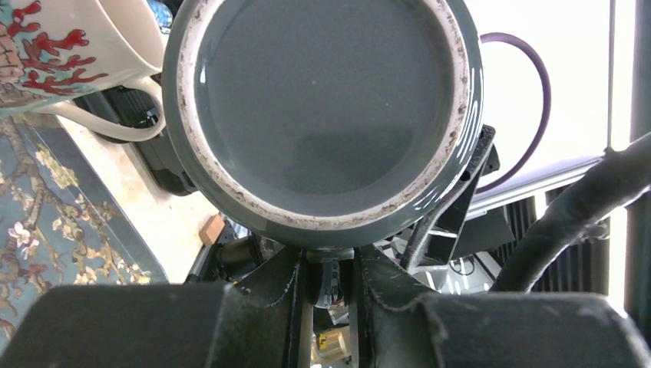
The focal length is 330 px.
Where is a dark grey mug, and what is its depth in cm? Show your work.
Location: (322, 91)
Edges: (168, 124), (480, 124)
Size in pixels = 480 - 168 = 312 px
True size ≈ 9.0 cm
Distance = focal length × true size / size in pixels = 330 × 9.0 / 312 = 9.5 cm
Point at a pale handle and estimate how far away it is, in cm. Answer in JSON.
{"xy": [61, 109], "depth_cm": 25.8}
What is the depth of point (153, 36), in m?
0.269
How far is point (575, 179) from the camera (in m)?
0.853
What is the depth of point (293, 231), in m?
0.097
